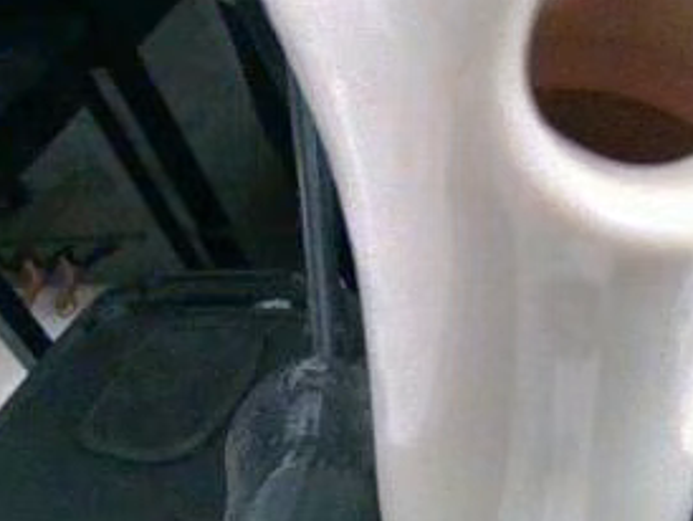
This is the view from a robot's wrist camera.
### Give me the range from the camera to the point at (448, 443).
~60 millimetres.

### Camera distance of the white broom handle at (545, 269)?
~54 millimetres.

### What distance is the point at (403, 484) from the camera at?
~64 millimetres.

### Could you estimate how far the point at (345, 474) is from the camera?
~71 millimetres.

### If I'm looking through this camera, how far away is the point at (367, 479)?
~71 millimetres.

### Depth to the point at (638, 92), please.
~65 millimetres.

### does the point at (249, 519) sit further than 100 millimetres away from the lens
No.

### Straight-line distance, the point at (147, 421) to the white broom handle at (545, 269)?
~937 millimetres.

